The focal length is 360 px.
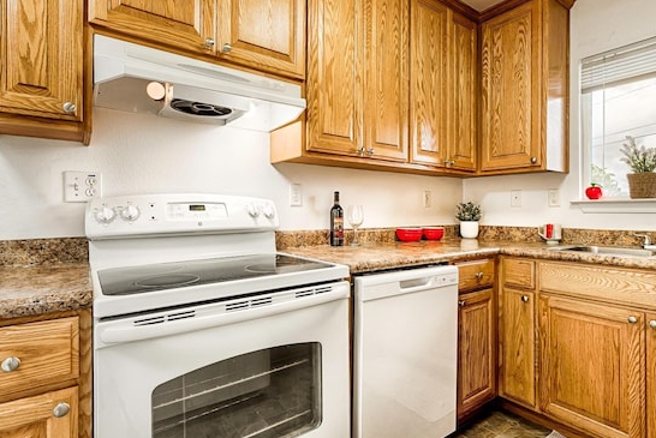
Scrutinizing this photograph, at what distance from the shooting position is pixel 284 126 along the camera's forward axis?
68.8 inches

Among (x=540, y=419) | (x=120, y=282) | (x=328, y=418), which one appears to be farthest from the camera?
(x=540, y=419)

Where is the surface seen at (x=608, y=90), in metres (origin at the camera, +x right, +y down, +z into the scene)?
(1.71, -0.78, 2.19)

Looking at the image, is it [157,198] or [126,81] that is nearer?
[126,81]

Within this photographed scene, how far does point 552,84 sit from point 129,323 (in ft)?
8.01

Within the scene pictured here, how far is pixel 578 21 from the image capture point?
89.3 inches

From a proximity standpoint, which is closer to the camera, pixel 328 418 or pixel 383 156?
pixel 328 418

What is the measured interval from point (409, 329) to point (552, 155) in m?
1.44

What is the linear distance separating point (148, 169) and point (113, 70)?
21.5 inches

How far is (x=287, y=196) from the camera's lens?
1.95 m

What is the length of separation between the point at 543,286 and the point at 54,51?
222 centimetres

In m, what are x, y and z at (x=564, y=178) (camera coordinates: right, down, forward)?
(1.51, -0.26, 2.32)

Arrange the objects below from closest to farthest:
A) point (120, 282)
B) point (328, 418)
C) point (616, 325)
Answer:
1. point (120, 282)
2. point (328, 418)
3. point (616, 325)

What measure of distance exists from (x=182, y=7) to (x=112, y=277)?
3.20ft

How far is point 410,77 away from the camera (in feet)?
6.76

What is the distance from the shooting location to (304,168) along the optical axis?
2007 mm

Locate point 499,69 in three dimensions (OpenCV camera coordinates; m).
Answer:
(1.11, -0.97, 2.33)

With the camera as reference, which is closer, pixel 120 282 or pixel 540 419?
pixel 120 282

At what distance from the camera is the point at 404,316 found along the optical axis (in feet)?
4.98

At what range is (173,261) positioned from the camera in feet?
4.85

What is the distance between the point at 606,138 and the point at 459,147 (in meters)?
0.85

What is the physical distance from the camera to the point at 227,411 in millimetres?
1136

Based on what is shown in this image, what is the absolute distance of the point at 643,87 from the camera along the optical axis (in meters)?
2.07
